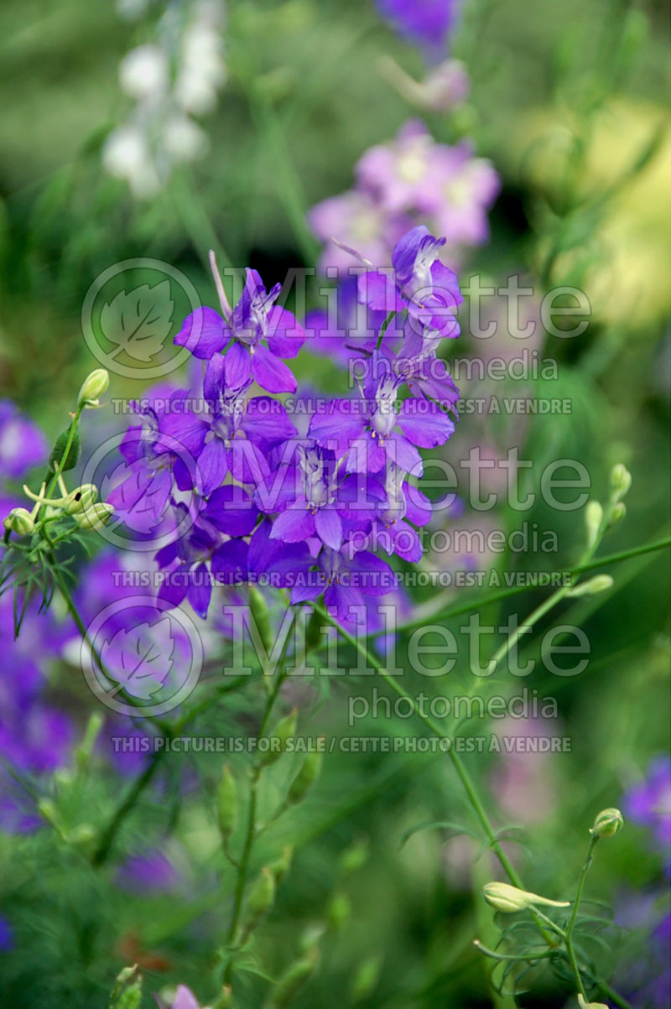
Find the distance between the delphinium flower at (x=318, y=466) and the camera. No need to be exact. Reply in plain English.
I'd estimate 39 cm.
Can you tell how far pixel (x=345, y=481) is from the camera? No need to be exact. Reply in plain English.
Looks like 39 cm.
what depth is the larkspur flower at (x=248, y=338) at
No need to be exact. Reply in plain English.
Its depth is about 40 cm.
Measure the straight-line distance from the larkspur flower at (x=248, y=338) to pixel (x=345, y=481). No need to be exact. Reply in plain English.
~4 cm
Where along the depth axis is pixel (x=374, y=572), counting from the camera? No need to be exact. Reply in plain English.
It's about 40 cm away.
